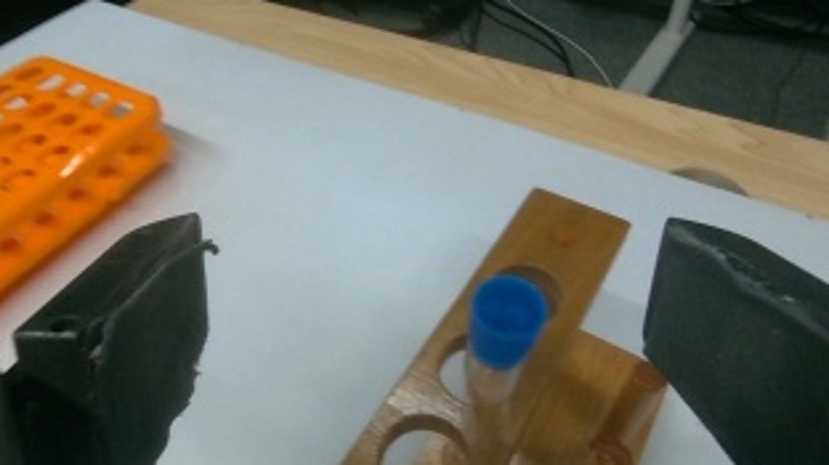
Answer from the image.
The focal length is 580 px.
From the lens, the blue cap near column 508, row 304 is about thirteen centimetres away.
